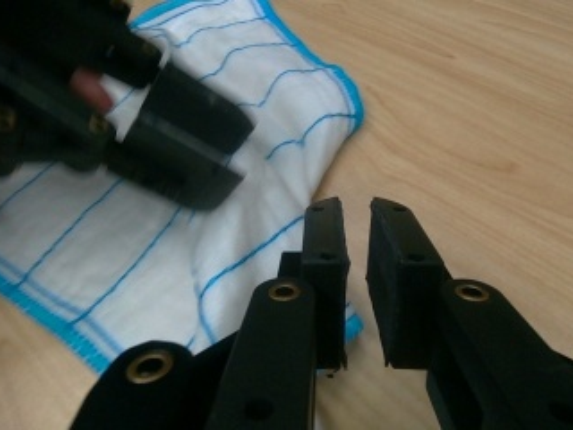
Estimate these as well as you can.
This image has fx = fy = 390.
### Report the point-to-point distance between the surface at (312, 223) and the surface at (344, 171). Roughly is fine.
about 5 inches

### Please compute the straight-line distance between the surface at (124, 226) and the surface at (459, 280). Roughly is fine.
about 7 inches

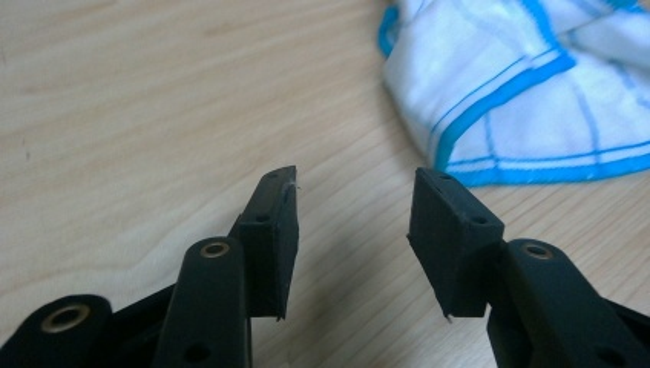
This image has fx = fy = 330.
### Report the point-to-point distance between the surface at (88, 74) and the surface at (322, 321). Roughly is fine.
about 7 inches

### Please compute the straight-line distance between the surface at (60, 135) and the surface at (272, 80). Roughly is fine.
about 4 inches

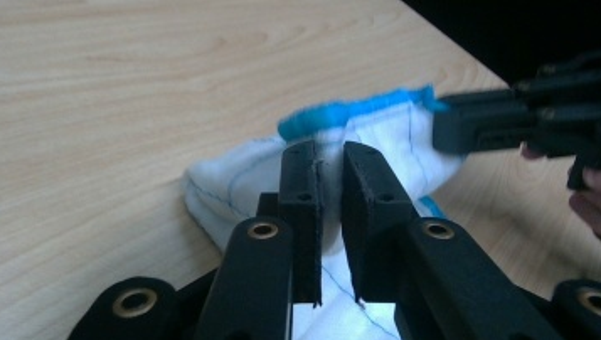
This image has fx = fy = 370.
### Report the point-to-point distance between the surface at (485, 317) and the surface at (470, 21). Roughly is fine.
about 22 inches

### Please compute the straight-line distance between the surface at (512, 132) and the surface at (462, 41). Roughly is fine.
about 16 inches

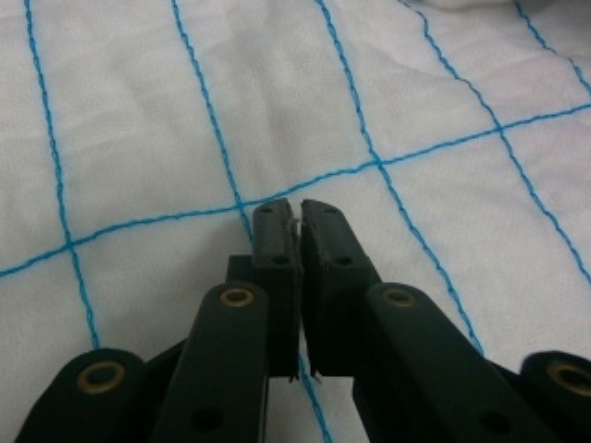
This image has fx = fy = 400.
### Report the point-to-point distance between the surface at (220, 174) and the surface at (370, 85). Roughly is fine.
about 3 inches

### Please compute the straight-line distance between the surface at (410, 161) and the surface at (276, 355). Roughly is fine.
about 4 inches

